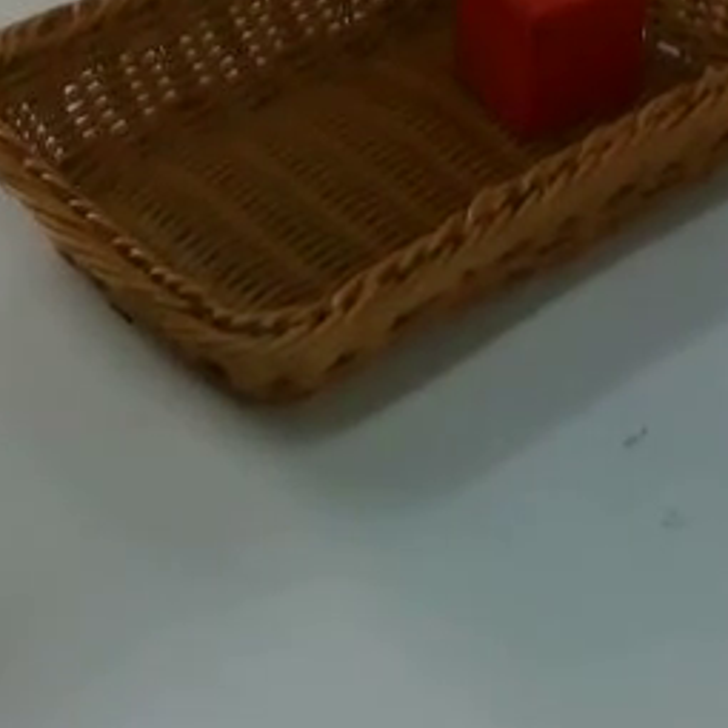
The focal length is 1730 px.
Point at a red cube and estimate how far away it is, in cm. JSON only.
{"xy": [552, 4], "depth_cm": 61.1}
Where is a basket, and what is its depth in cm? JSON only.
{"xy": [241, 132], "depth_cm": 66.4}
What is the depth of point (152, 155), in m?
0.653
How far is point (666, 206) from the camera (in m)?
0.642
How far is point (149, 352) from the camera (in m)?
0.602
